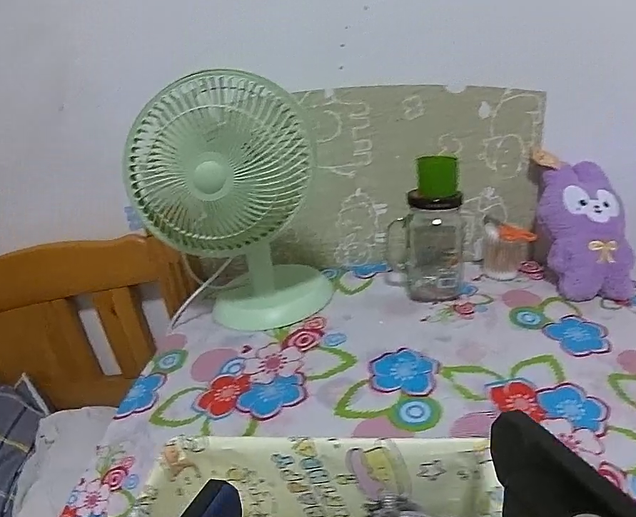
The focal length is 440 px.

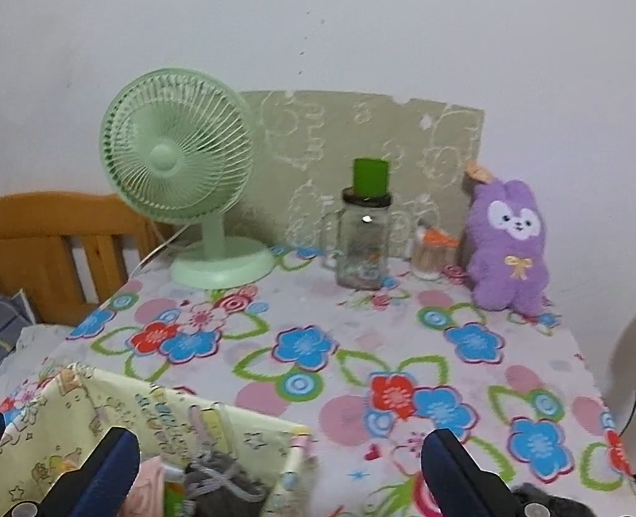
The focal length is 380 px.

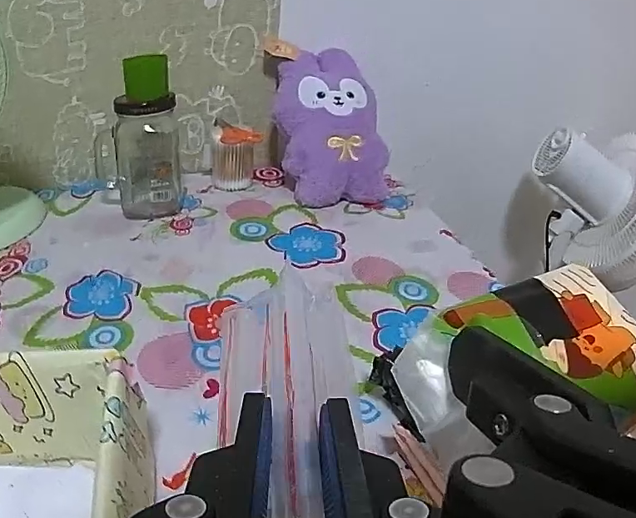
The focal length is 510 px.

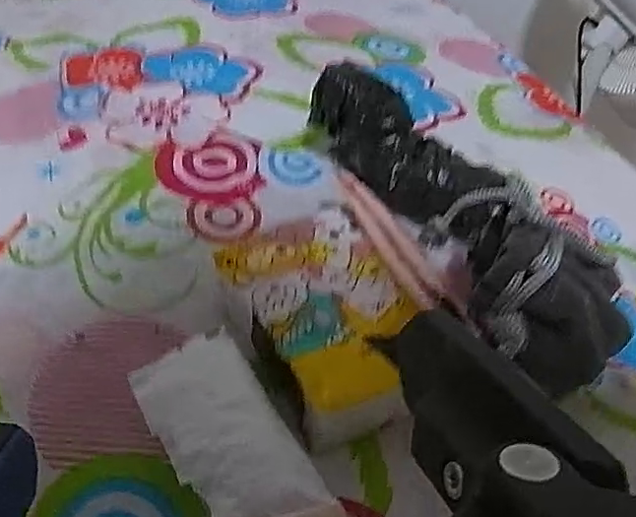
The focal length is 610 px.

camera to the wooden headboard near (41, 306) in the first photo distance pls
about 76.8 cm

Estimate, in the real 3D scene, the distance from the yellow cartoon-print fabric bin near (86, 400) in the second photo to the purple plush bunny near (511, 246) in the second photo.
about 55.6 cm

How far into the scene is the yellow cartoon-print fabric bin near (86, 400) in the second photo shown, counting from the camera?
about 24.2 cm

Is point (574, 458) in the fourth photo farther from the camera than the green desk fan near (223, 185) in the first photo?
no

